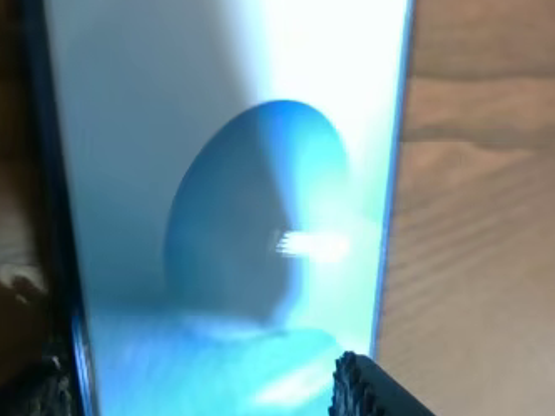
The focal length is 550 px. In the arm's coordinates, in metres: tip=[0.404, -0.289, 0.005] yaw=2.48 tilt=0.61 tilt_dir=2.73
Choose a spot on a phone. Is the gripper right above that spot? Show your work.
Phone: pixel (219, 20)
Spot straight below the gripper: (184, 365)
Error right in the picture: about 0.007 m
Error up in the picture: about 0.061 m
Picture right, in the arm's axes = (cos(yaw), sin(yaw)) = (cos(2.48), sin(2.48)) = (-0.789, 0.614)
Picture up, in the arm's axes = (-sin(yaw), cos(yaw)) = (-0.614, -0.789)
Move = error right * picture right + error up * picture up = 0.007 * (-0.789, 0.614) + 0.061 * (-0.614, -0.789) = (-0.043, -0.044) m
Goal = tip + move = (0.404, -0.289) + (-0.043, -0.044) = (0.361, -0.333) m
Distance to move = sqrt((-0.043)^2 + (-0.044)^2) = 0.062 m
Lined up (within 0.02 m)? 0.062 >= 0.02, so no
